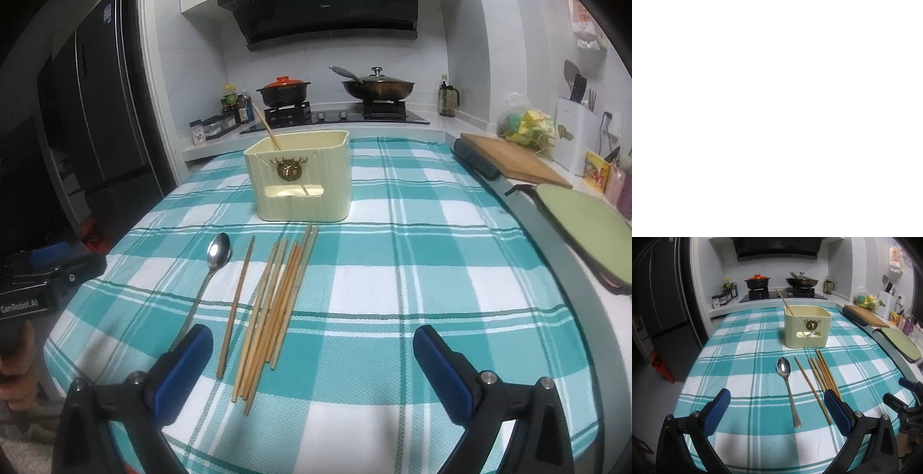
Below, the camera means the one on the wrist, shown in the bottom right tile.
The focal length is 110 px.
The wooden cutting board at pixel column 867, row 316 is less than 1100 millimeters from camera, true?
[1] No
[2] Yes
2
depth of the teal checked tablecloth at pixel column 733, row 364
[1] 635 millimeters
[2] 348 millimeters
2
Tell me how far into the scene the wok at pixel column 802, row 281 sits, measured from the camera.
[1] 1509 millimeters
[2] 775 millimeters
2
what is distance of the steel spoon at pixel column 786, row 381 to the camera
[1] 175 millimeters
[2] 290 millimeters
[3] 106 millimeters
2
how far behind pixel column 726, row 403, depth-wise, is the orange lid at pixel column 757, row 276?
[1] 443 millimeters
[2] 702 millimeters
2
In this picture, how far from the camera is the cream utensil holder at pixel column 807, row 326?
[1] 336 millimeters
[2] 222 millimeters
1
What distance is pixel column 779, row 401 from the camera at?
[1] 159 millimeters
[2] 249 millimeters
2
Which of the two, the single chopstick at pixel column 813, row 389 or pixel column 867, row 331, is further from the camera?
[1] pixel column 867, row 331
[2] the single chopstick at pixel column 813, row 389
1
